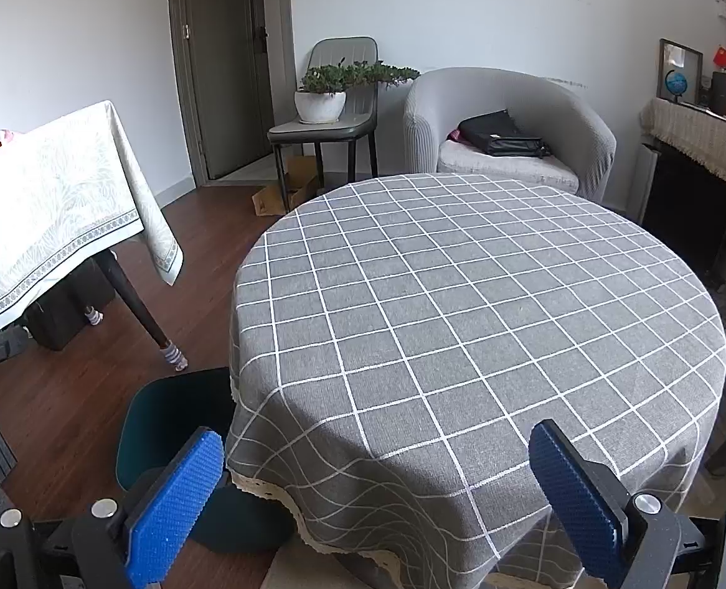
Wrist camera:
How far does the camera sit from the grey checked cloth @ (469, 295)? 296mm
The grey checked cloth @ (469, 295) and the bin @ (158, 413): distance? 552mm
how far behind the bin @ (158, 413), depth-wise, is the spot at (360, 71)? 852mm
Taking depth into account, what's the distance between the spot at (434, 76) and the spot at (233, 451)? 1513mm
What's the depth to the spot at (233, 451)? 282mm
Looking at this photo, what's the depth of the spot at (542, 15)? 1198mm
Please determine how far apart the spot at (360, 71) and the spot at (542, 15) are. 860mm
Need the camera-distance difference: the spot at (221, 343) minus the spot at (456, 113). -383mm
